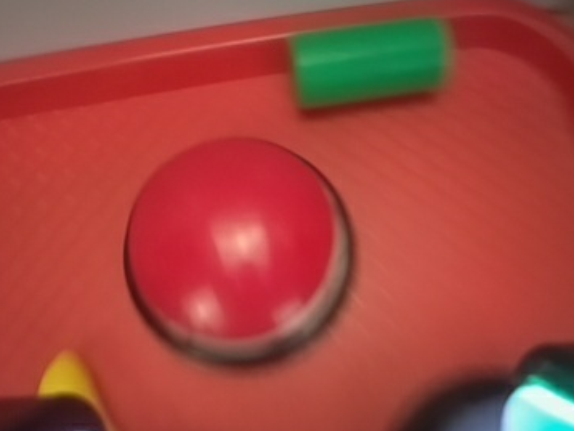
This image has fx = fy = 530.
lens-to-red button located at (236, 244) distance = 17 centimeters
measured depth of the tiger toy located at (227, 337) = can't see any tiger toy
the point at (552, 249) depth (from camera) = 21 centimeters
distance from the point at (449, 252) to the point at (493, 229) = 2 centimeters
